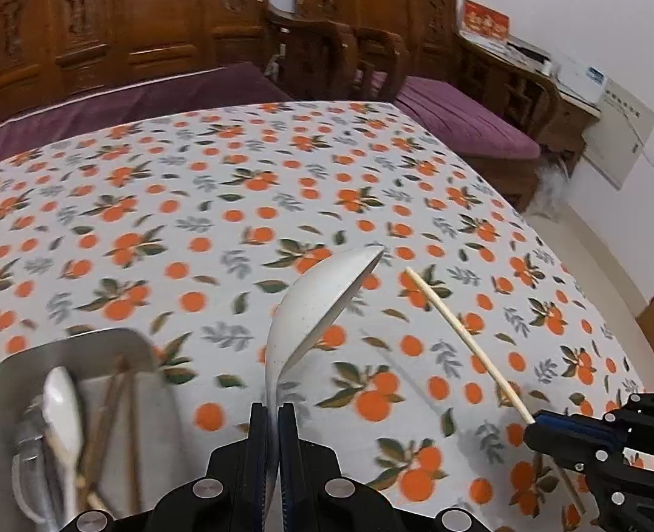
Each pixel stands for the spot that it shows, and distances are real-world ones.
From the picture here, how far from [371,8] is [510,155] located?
0.73 metres

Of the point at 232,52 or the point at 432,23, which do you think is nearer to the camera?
the point at 232,52

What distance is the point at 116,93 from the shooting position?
0.87 meters

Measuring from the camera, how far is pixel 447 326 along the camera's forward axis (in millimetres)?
329

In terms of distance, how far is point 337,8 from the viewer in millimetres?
1116

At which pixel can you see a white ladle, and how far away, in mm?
(322, 304), 137 mm

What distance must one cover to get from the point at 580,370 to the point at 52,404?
19.08 inches

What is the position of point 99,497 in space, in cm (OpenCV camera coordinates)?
(-14.1, 14.4, 17.0)

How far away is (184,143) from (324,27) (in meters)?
0.47

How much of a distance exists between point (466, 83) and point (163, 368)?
1557 millimetres

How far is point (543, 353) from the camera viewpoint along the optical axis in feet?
1.08

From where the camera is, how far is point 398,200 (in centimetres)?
45.4

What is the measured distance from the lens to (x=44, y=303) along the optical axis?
0.867ft

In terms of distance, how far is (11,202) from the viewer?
35.2cm

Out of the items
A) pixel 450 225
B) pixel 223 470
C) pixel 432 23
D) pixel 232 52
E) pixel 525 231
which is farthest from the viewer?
pixel 432 23

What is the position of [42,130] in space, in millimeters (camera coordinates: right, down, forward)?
(-705, -389, 716)

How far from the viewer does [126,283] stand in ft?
0.97

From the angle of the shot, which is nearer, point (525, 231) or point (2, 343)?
point (2, 343)
